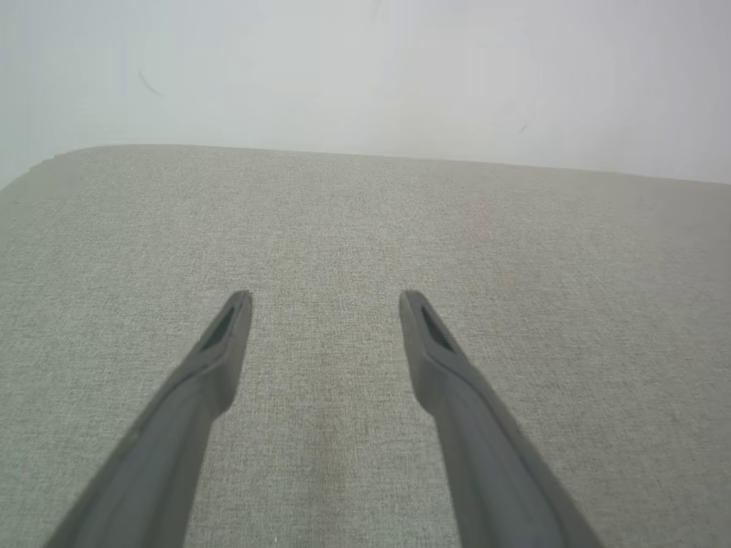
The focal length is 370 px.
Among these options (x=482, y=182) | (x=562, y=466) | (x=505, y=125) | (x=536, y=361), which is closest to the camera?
(x=562, y=466)

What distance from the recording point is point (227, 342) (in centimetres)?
8.4

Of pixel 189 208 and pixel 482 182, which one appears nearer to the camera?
pixel 189 208

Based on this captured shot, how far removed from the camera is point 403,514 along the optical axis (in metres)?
0.165

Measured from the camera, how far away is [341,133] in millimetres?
571

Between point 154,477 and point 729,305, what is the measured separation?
381mm

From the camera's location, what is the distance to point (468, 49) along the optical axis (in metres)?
0.517

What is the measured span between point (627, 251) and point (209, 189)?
35.4cm

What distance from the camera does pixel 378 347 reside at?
8.43 inches

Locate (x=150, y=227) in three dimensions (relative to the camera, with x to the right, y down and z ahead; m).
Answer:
(-0.164, -0.035, 0.264)

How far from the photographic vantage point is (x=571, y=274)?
28.6 centimetres

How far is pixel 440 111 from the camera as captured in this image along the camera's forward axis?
571 millimetres

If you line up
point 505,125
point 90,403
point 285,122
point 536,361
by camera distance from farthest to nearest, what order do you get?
point 505,125 → point 285,122 → point 536,361 → point 90,403

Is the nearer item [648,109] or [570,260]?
[570,260]

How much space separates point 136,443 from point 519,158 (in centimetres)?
69.2

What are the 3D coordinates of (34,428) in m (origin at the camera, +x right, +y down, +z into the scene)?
(-0.156, 0.074, 0.156)

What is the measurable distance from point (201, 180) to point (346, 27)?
1.009 ft

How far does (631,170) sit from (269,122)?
0.628m

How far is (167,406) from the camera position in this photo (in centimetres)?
6.7

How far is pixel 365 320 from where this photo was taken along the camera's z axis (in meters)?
0.225

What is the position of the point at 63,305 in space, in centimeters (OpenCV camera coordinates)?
(-18.3, 2.0, 20.3)

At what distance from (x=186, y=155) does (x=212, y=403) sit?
37.0cm
